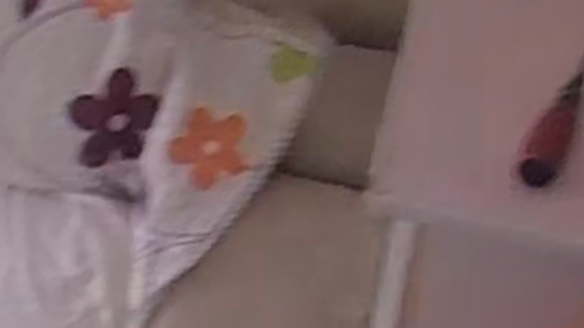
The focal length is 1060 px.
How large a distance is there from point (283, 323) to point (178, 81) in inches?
9.25

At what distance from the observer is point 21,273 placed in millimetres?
958

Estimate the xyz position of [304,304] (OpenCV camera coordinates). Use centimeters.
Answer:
(1.0, 12.5, 96.3)

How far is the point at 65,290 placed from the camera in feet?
3.10

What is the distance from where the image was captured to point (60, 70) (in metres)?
0.94

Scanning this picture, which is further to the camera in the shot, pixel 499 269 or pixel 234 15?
pixel 234 15

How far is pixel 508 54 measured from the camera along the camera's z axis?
2.896 ft

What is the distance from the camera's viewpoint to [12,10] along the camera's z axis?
953 millimetres

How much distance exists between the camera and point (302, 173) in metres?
0.97

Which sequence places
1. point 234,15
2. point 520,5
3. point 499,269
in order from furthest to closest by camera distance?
point 234,15 > point 520,5 > point 499,269

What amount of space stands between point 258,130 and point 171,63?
0.11m

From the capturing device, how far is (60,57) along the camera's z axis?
94.0 centimetres

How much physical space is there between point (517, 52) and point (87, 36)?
371 millimetres

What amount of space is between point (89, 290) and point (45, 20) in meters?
0.25

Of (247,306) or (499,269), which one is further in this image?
(247,306)

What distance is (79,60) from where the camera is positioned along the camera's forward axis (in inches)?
37.11

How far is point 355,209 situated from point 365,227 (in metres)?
0.02

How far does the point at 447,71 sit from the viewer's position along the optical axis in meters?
0.88

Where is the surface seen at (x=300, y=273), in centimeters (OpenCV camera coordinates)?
(0.7, 9.8, 96.1)

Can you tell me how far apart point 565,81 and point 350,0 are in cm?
29.1

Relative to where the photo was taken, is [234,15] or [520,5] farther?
[234,15]

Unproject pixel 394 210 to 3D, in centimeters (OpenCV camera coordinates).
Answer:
(7.3, 3.3, 77.9)

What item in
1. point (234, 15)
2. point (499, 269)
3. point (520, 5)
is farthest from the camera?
point (234, 15)
